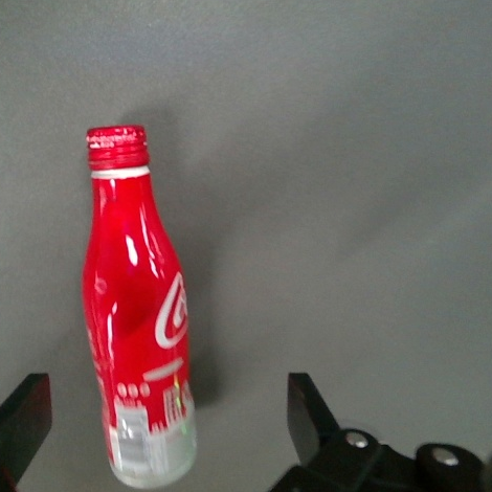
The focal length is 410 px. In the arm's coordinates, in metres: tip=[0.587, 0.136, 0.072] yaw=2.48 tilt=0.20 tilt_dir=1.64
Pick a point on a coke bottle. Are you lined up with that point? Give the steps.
Coke bottle: at (135, 307)
Going straight down, the gripper lands at: (160, 345)
Error right in the image ≈ -0.010 m
Error up in the image ≈ 0.019 m
Image right, in the arm's axes = (cos(yaw), sin(yaw)) = (cos(2.48), sin(2.48)) = (-0.789, 0.614)
Image up, in the arm's axes = (-sin(yaw), cos(yaw)) = (-0.614, -0.789)
Move = error right * image right + error up * image up = -0.010 * (-0.789, 0.614) + 0.019 * (-0.614, -0.789) = (-0.004, -0.021) m
Target = tip + move = (0.587, 0.136) + (-0.004, -0.021) = (0.583, 0.115) m
Length of the move = sqrt((-0.004)^2 + (-0.021)^2) = 0.021 m
Lined up (within 0.02 m)? 0.021 >= 0.02, so no
